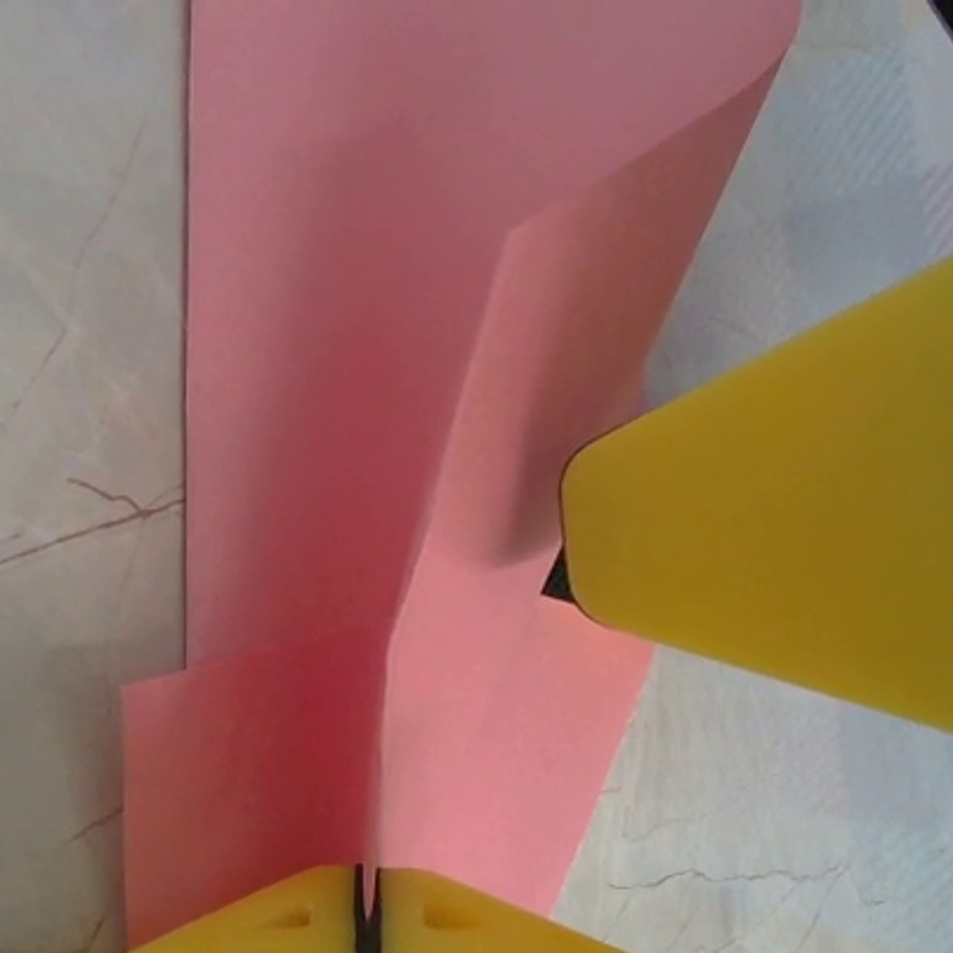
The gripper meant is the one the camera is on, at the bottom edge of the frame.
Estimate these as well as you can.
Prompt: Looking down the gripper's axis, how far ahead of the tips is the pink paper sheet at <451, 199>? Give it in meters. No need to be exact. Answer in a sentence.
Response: Looking down the gripper's axis, the fingertips are behind the pink paper sheet at <451, 199> by 0.06m.

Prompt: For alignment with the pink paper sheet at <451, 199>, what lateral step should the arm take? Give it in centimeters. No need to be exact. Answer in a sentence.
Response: For the fingers to line up with the pink paper sheet at <451, 199>, the hand should shift 1cm right.

